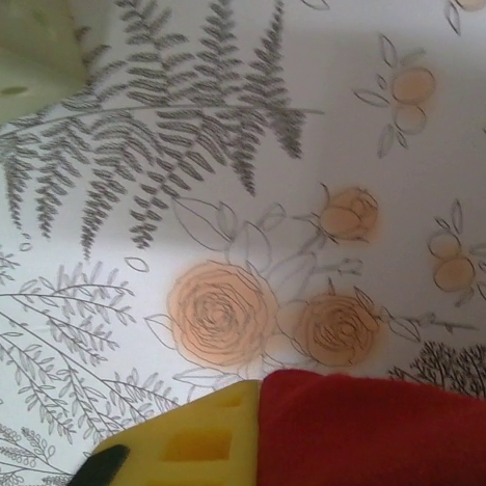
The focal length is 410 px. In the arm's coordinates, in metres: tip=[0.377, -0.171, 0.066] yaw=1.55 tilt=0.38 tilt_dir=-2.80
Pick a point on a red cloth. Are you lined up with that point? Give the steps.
Red cloth: at (342, 436)
Spot straight below the gripper: (283, 332)
Offset right in the image ≈ 0.017 m
Offset up in the image ≈ 0.003 m
Image right, in the arm's axes = (cos(yaw), sin(yaw)) = (cos(1.55), sin(1.55)) = (0.021, 1.000)
Image up, in the arm's axes = (-sin(yaw), cos(yaw)) = (-1.000, 0.021)
Move = offset right × image right + offset up × image up = 0.017 × (0.021, 1.000) + 0.003 × (-1.000, 0.021) = (-0.003, 0.017) m
New position = tip + move = (0.377, -0.171) + (-0.003, 0.017) = (0.374, -0.154) m
Length of the move = √((-0.003)² + 0.017²) = 0.017 m
Lined up (within 0.02 m)? 0.017 < 0.02, so yes
